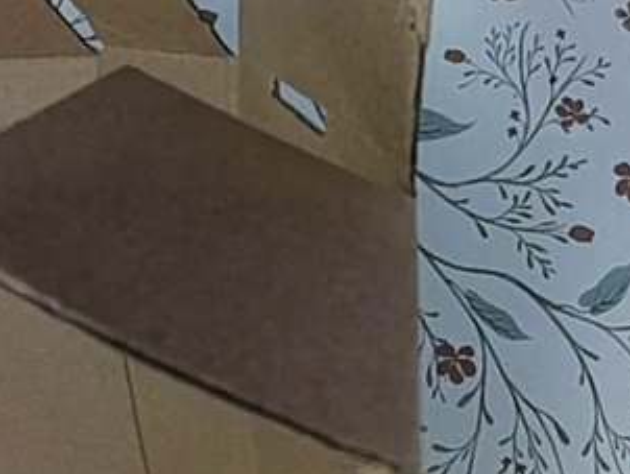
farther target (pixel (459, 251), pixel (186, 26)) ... Pixel (459, 251).
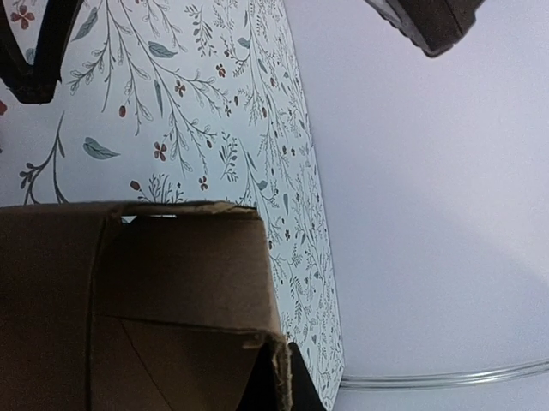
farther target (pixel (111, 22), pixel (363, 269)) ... Pixel (363, 269).
